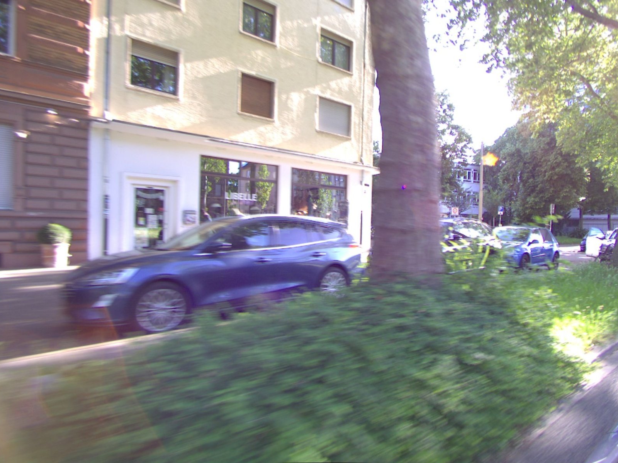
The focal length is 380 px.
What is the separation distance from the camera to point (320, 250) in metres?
6.06

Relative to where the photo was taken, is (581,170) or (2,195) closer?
(2,195)

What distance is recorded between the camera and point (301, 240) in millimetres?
6018

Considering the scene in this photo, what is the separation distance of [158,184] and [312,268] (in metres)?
8.78

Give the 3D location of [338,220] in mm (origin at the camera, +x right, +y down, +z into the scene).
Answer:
(537, -197, 6788)

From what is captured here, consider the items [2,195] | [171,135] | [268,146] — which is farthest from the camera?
[268,146]

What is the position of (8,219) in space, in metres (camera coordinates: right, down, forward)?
(-7.78, -0.30, 10.27)

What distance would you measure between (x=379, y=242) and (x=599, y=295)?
477cm

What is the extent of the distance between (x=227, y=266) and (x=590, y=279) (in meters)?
8.21

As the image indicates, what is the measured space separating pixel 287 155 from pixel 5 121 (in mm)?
8724

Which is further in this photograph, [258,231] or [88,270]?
[258,231]

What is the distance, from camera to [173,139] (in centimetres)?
1279

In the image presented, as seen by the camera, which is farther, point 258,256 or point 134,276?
point 258,256

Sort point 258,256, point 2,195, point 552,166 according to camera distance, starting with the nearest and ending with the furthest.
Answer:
point 258,256 < point 2,195 < point 552,166

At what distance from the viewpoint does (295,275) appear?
228 inches

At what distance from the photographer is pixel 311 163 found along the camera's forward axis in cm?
1636

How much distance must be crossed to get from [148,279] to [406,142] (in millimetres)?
3250

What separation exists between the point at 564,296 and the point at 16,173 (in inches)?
506

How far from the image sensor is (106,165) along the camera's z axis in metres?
11.5

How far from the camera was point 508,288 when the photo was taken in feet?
23.5

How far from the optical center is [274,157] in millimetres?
15223

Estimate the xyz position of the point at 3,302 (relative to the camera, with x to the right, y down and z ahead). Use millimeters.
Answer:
(-4908, 1104, 6396)

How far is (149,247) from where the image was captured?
17.6 ft
